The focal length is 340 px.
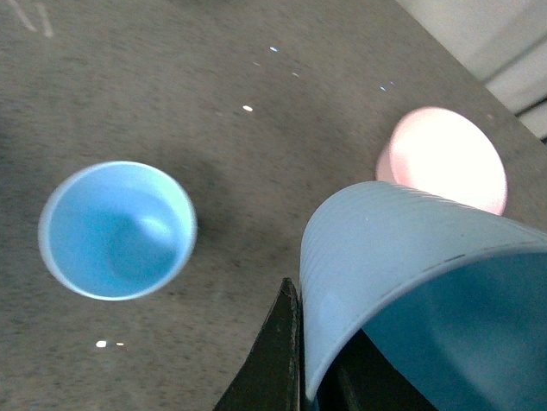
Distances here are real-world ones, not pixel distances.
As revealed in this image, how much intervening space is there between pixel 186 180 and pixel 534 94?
39.5 centimetres

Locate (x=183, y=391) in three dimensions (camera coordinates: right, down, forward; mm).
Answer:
(-63, 130, 236)

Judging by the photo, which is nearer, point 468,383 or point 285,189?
point 468,383

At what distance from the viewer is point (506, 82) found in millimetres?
397

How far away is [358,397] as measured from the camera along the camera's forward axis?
59 millimetres

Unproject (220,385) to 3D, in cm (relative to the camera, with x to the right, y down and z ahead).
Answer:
(-3.8, 12.9, 24.3)

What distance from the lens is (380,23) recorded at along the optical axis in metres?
0.40

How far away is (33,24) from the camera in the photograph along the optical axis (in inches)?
11.23

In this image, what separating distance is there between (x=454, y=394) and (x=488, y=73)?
1.349ft

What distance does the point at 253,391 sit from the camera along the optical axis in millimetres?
60

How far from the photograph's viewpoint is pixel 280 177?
0.31 m

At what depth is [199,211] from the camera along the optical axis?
276 mm

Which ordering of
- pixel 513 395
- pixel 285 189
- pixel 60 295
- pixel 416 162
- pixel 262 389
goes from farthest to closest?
1. pixel 416 162
2. pixel 285 189
3. pixel 60 295
4. pixel 513 395
5. pixel 262 389

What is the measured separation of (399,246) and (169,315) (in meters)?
0.22

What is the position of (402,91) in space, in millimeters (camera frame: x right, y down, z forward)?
(141, -125, 375)

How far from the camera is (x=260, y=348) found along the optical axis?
70mm

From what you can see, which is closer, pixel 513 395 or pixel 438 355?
pixel 513 395

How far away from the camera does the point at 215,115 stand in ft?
1.00

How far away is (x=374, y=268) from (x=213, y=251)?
8.38 inches

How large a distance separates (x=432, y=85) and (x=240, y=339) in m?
0.34

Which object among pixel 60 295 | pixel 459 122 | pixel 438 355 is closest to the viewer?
pixel 438 355

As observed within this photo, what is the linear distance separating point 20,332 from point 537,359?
27.7 cm

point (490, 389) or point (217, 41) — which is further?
point (217, 41)
